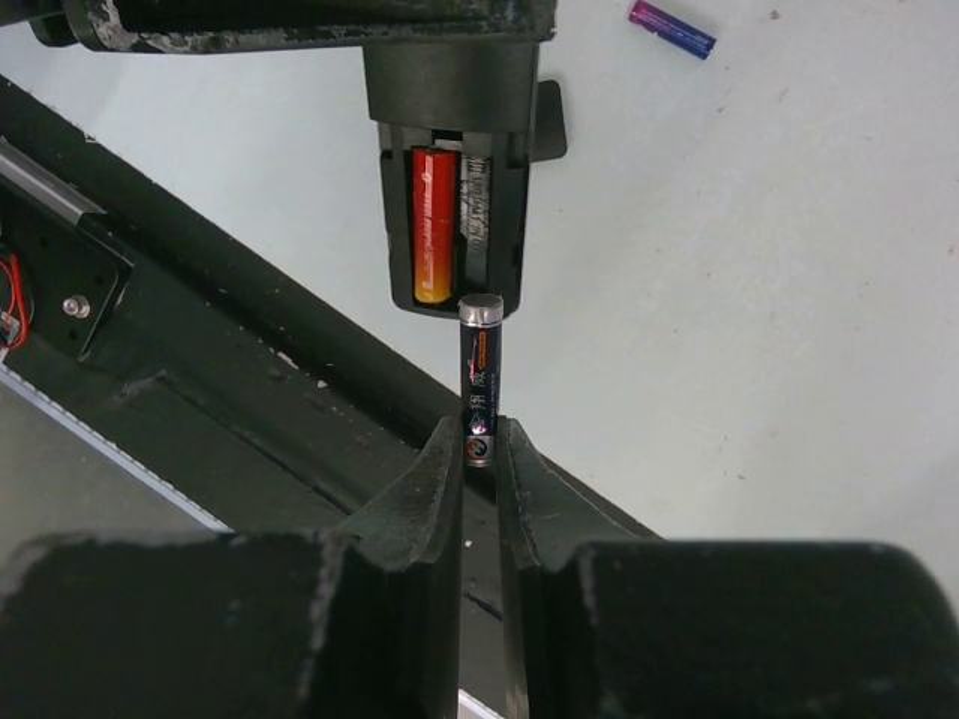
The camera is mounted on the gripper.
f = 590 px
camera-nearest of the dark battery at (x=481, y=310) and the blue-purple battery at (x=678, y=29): the dark battery
